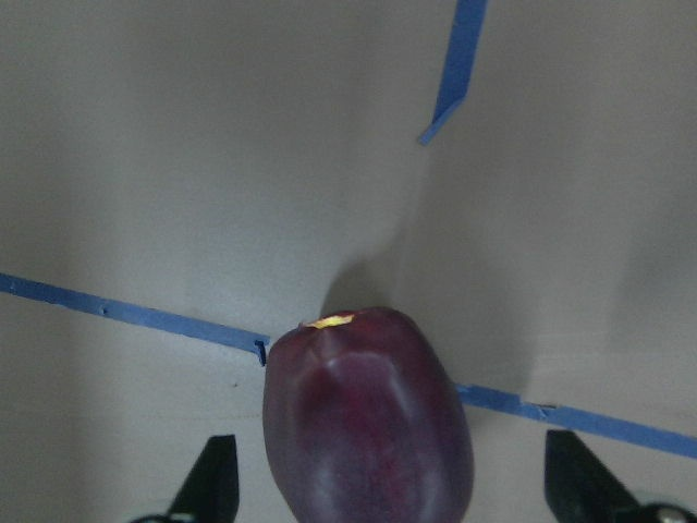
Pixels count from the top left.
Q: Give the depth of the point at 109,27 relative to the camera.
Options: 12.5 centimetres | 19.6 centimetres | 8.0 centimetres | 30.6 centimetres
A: 19.6 centimetres
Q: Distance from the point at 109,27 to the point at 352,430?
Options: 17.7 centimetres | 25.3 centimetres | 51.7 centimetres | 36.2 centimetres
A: 17.7 centimetres
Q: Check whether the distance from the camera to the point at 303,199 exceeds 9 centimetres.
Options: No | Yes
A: Yes
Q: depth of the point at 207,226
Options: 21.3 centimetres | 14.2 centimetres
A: 21.3 centimetres
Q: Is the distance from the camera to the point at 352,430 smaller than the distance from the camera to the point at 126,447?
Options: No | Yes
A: Yes
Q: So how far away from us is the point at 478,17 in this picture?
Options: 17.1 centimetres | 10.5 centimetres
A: 17.1 centimetres
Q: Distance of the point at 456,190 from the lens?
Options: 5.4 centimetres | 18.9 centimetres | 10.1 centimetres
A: 18.9 centimetres
